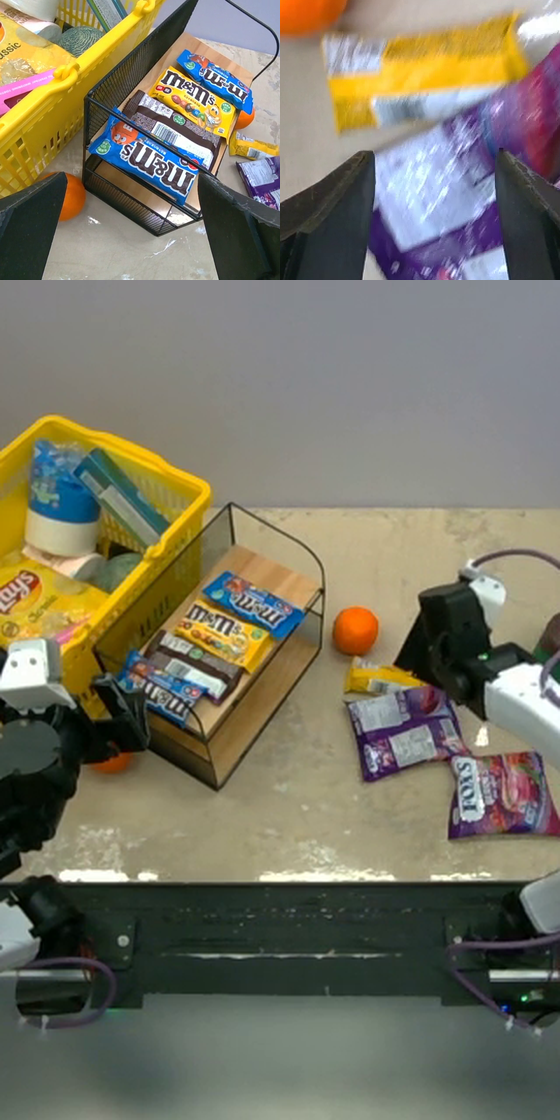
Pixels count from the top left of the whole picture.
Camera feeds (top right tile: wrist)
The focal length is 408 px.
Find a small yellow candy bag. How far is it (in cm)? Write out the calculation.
Pixel: (418, 69)
Opposite edges: (328, 84), (526, 57)
Apparent size = √((526 - 328)² + (84 - 57)²) = 200 px
Physical size ≈ 11.6 cm
Distance from the camera = focal length × physical size / apparent size = 408 × 11.6 / 200 = 23.7 cm
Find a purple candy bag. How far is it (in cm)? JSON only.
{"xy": [553, 116], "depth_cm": 19.7}
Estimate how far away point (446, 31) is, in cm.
23.4
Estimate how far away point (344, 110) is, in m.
0.244
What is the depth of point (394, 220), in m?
0.244
